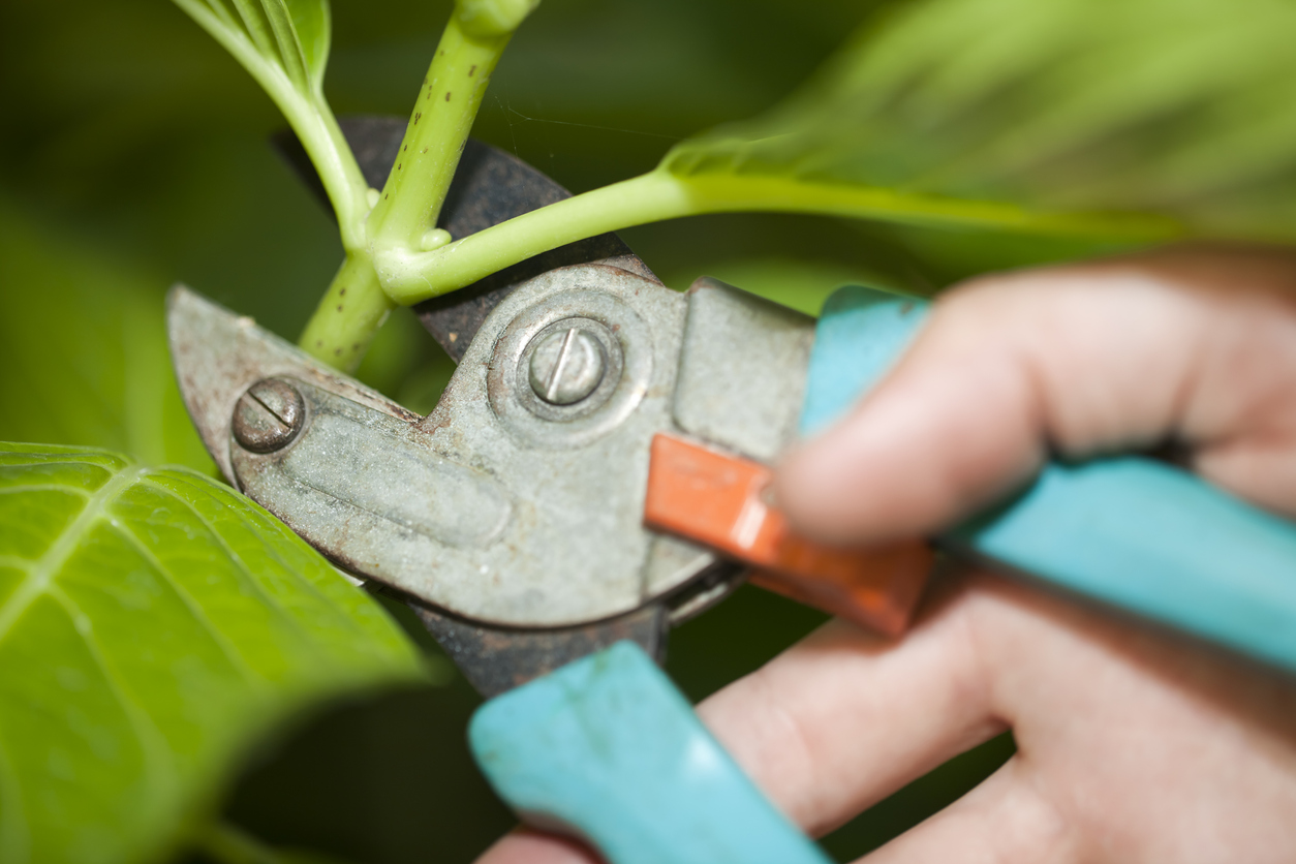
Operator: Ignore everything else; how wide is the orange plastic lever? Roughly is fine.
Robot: About 14 millimeters
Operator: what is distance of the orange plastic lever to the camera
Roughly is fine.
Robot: About 125 millimeters
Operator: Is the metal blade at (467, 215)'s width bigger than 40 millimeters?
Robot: No
